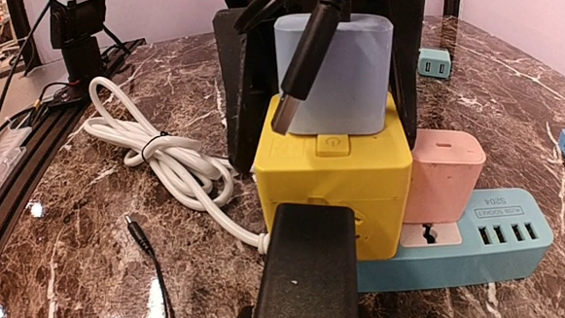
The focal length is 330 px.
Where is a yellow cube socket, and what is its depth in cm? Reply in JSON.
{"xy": [360, 173], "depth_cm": 11.1}
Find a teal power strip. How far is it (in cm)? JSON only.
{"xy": [502, 237], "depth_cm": 15.3}
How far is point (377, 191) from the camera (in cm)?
11.5
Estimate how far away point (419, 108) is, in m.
0.33
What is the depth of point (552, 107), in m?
0.33
